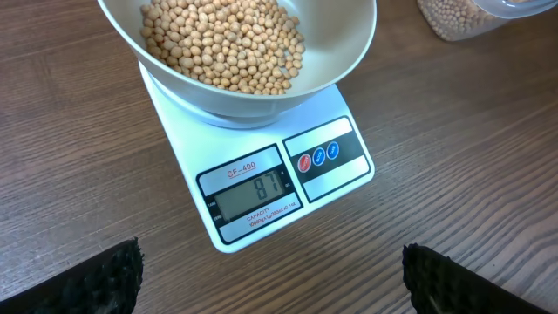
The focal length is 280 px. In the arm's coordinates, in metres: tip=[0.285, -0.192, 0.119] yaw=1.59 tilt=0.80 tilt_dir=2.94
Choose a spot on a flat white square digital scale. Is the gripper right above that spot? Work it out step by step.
Flat white square digital scale: at (253, 196)
Spot straight below the gripper: (238, 254)
Error right in the image ≈ 0.007 m
Error up in the image ≈ 0.042 m
Image right, in the arm's axes = (cos(yaw), sin(yaw)) = (cos(1.59), sin(1.59)) = (-0.019, 1.000)
Image up, in the arm's axes = (-sin(yaw), cos(yaw)) = (-1.000, -0.019)
Move = error right × image right + error up × image up = 0.007 × (-0.019, 1.000) + 0.042 × (-1.000, -0.019) = (-0.042, 0.006) m
Target = tip + move = (0.285, -0.192) + (-0.042, 0.006) = (0.243, -0.186) m
Distance to move = √((-0.042)² + 0.006²) = 0.042 m
Lined up (within 0.02 m)? 0.042 ≥ 0.02, so no
